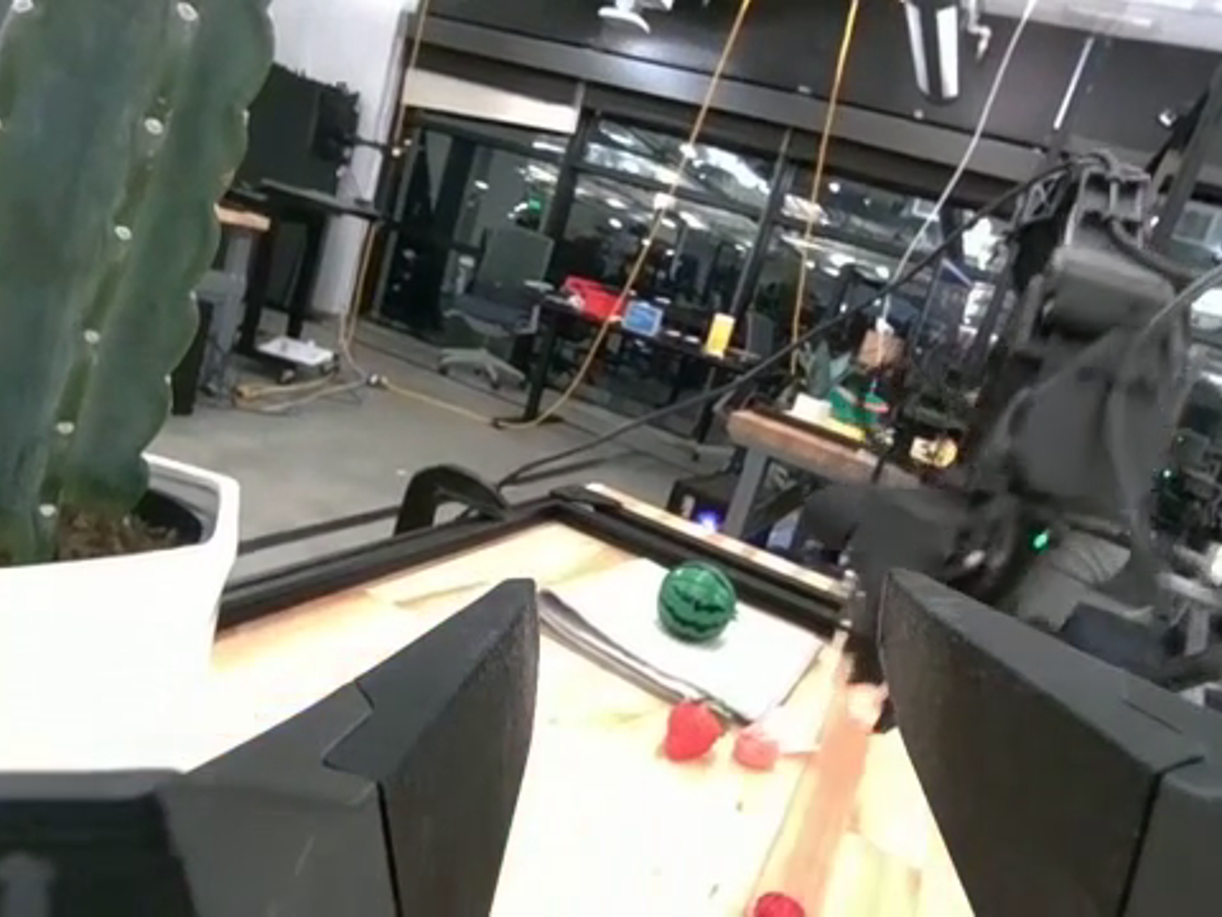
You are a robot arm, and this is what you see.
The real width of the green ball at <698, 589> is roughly 0.058 m.
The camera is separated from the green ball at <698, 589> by 0.629 m.
